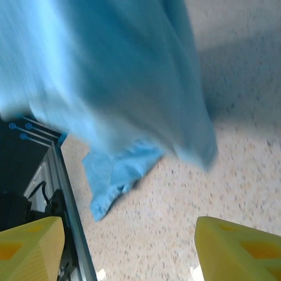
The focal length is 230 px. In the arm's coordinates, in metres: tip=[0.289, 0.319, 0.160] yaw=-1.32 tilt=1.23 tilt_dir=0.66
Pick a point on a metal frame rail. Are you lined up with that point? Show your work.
Metal frame rail: at (71, 199)
Going straight down, the gripper lands at: (276, 258)
Gap right in the image ≈ -0.345 m
Gap up in the image ≈ 0.141 m
Image right, in the arm's axes = (cos(yaw), sin(yaw)) = (cos(-1.32), sin(-1.32)) = (0.248, -0.969)
Image up, in the arm's axes = (-sin(yaw), cos(yaw)) = (0.969, 0.248)
Move = gap right * image right + gap up * image up = -0.345 * (0.248, -0.969) + 0.141 * (0.969, 0.248) = (0.051, 0.369) m
Target = tip + move = (0.289, 0.319) + (0.051, 0.369) = (0.340, 0.688) m
Distance to move = sqrt(0.051^2 + 0.369^2) = 0.373 m
Lined up (within 0.02 m)? 0.373 >= 0.02, so no
